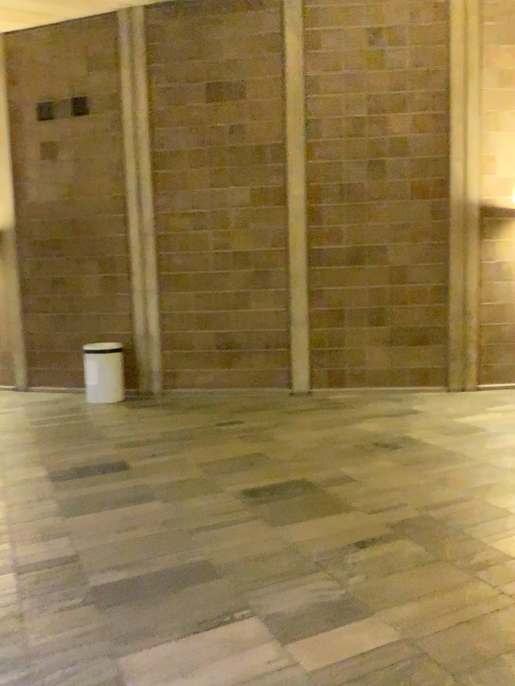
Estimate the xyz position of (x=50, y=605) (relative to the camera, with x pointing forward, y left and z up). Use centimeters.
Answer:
(255, 91, -120)

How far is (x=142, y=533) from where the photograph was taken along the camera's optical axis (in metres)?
3.27

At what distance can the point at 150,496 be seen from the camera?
385 centimetres

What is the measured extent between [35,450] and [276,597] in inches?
120

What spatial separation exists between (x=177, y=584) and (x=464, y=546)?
1497 mm

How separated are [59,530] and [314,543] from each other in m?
1.48

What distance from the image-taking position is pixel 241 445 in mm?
4977

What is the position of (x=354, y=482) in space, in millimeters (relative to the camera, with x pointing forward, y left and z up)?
(3994, -682, -1026)

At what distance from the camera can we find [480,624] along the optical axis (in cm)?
235

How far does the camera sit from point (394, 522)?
10.9ft

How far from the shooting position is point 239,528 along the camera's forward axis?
3.32 meters

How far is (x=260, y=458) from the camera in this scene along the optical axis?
15.1ft

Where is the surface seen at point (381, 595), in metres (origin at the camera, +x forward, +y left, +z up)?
(2.56, -0.56, -1.16)

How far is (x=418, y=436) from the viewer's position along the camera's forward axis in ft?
16.2

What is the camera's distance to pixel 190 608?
2.49 metres
